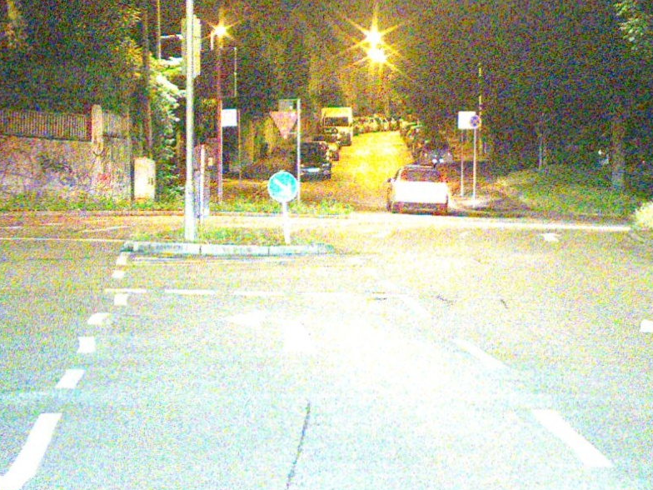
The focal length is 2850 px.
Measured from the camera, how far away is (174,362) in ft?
66.0

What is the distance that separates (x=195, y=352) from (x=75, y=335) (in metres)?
1.95

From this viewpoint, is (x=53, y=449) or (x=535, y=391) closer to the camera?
(x=53, y=449)

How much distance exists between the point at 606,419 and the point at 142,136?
192 ft

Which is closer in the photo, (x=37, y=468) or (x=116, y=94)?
(x=37, y=468)

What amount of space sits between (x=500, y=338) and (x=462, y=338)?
443 mm

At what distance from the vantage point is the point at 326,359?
20.4 meters

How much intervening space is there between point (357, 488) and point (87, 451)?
199cm

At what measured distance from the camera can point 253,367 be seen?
1954cm

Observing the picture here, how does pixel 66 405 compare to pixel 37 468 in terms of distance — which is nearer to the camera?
pixel 37 468

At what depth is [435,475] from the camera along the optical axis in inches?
535

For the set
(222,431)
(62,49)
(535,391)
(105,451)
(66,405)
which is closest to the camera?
(105,451)

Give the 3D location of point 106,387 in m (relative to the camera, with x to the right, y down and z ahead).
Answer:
(-1.37, 0.88, 17.84)

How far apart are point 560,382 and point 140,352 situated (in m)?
3.56

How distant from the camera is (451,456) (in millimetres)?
14448

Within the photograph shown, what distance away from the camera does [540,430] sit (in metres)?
15.7

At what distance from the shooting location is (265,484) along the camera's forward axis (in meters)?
13.0

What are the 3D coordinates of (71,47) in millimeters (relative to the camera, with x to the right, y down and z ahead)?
(-6834, -5266, 76661)

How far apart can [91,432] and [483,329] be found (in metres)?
9.44

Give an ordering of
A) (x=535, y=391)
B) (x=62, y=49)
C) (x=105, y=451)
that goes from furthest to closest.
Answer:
(x=62, y=49)
(x=535, y=391)
(x=105, y=451)

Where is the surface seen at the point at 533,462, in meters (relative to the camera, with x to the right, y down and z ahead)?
(1.02, 1.07, 14.12)

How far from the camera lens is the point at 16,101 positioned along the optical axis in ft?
230

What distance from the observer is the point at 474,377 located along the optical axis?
19.3m
